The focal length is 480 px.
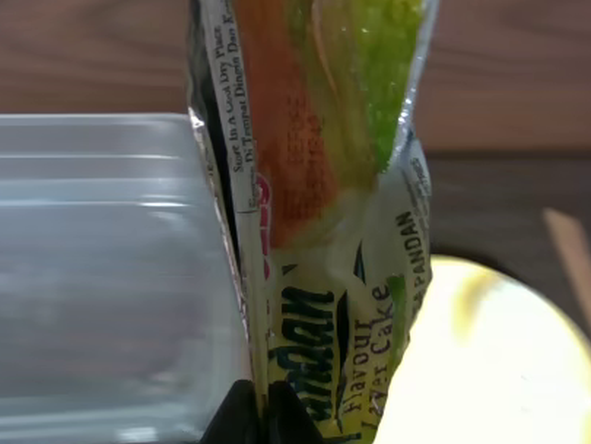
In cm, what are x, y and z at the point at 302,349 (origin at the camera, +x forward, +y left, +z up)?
(9.4, -0.1, -2.5)

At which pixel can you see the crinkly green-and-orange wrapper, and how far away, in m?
(318, 165), 0.088 m

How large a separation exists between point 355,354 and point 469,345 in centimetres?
22.1

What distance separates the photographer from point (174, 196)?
0.958ft

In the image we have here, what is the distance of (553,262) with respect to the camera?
317 mm

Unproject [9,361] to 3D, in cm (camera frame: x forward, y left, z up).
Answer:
(25.6, 16.4, -8.0)

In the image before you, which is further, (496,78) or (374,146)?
(496,78)

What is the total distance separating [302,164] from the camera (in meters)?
0.087

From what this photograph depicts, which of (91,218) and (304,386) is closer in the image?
(304,386)

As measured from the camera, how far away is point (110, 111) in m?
0.305

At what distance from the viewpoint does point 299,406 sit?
3.04 inches

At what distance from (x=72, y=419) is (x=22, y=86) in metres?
0.214

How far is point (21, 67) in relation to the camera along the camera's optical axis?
1.003 feet

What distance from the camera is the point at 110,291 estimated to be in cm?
27.4

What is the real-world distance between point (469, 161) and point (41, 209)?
0.274m

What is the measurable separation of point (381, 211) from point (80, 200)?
0.800 ft

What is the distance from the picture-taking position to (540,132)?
345 mm

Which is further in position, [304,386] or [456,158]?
[456,158]
